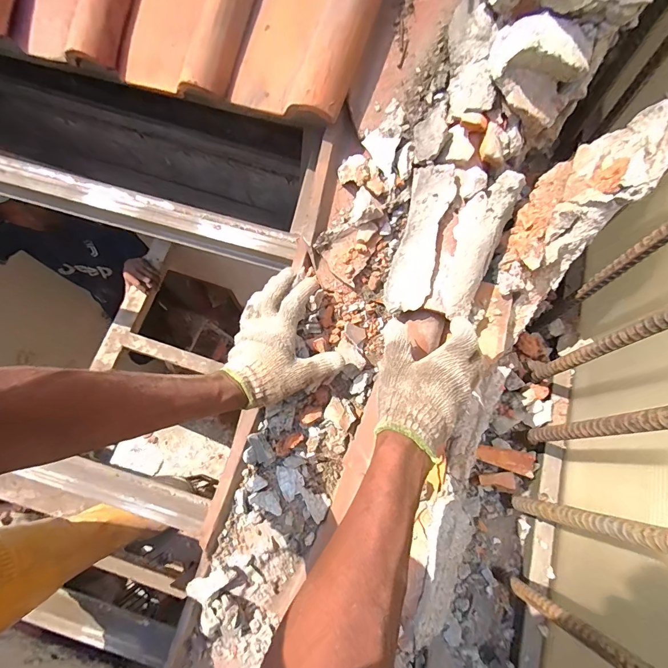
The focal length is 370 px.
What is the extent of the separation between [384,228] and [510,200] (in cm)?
16.3

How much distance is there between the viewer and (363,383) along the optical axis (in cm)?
49.9

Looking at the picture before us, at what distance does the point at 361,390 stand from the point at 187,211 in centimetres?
39.0

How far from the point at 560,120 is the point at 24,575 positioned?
910 millimetres

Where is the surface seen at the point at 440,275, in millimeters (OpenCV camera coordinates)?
(135, -74, 475)

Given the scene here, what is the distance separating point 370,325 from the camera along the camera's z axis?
1.693ft

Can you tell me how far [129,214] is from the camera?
569mm

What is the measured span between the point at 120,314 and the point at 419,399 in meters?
1.21

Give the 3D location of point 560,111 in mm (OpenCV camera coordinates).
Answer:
(278, -273, 458)

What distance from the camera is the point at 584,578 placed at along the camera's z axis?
51.0 cm

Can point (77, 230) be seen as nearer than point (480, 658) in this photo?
No

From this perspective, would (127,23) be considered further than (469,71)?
Yes

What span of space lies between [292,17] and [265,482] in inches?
25.27

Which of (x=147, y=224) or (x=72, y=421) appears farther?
(x=147, y=224)

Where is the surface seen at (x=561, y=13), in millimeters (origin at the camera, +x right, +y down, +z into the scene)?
(241, -339, 396)

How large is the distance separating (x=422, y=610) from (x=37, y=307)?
174.9 cm

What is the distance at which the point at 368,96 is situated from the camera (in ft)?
1.64

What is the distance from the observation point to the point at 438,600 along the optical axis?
0.49 meters

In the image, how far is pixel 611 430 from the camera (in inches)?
16.08

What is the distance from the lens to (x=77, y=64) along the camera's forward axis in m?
0.54

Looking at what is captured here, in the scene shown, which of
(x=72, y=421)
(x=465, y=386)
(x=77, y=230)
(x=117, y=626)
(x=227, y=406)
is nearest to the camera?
(x=72, y=421)

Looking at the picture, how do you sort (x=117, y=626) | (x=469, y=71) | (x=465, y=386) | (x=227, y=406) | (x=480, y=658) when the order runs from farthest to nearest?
(x=117, y=626), (x=480, y=658), (x=469, y=71), (x=227, y=406), (x=465, y=386)

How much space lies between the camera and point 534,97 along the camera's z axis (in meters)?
0.46
